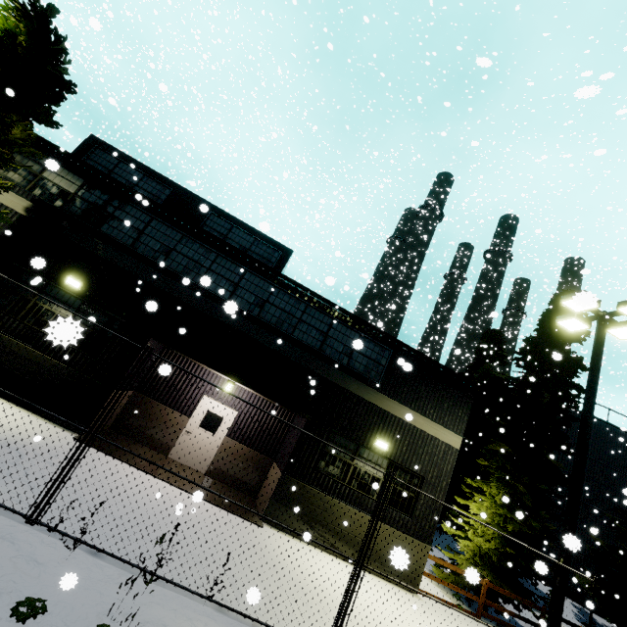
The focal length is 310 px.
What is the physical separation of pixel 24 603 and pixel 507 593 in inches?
602

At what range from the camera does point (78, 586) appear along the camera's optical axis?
420cm

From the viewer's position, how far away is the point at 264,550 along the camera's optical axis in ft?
26.7

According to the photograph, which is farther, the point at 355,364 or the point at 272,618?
the point at 355,364

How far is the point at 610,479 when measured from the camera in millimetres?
22250

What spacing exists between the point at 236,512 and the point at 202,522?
195 cm

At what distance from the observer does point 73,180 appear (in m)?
11.3

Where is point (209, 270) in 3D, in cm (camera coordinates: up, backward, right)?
(159, -1168, -389)

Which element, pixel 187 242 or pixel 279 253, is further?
pixel 279 253

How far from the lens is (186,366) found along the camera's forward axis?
1242 centimetres

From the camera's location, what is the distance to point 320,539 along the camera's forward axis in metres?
10.3

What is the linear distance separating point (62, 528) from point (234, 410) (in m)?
7.46

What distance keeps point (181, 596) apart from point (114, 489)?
3.45 metres

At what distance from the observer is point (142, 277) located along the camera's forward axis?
1091 cm

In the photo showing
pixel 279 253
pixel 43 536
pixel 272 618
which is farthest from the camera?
pixel 279 253

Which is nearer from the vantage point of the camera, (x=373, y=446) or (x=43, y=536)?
(x=43, y=536)

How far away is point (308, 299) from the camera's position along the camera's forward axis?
1220cm

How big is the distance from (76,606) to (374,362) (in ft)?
33.4

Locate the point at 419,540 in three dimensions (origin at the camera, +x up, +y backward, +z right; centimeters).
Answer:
(-796, -1101, 373)

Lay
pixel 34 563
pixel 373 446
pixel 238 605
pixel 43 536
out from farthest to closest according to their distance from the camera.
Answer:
pixel 373 446
pixel 238 605
pixel 43 536
pixel 34 563

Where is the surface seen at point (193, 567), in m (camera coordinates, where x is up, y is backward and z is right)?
(-4.76, -5.88, -2.25)

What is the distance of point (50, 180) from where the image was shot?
1108 cm

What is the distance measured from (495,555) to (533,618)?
16.8ft
